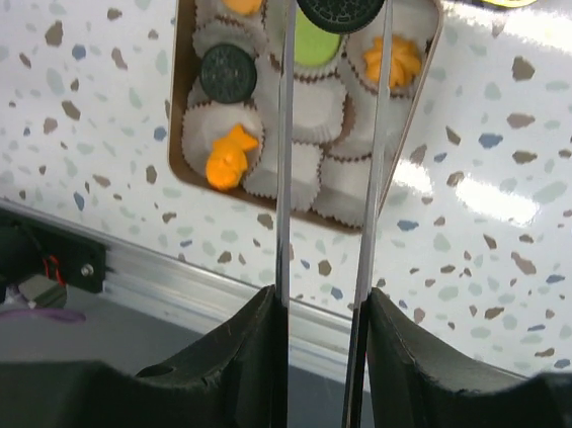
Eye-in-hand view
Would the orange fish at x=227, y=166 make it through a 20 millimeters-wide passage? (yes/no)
No
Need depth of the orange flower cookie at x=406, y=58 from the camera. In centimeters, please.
29.6 centimeters
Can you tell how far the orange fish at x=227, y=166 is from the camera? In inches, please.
13.5 inches
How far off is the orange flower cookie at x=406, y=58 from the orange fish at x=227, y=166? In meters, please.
0.169 meters
